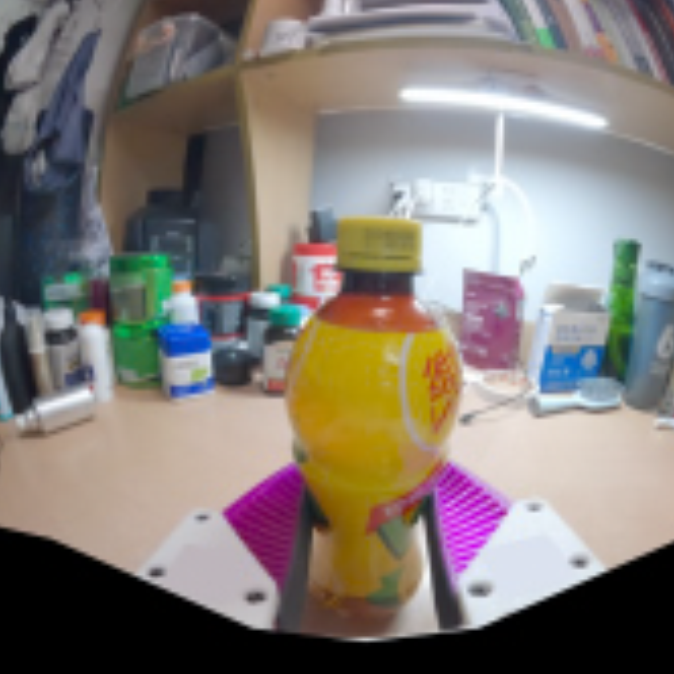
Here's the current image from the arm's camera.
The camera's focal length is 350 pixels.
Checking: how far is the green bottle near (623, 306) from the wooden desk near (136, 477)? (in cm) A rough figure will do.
Best guess: 68 cm.
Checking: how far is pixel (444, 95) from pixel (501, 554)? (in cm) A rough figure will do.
Best guess: 60 cm.
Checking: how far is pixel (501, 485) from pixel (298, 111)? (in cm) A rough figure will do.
Best guess: 66 cm.
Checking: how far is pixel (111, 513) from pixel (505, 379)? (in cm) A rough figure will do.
Best guess: 54 cm.
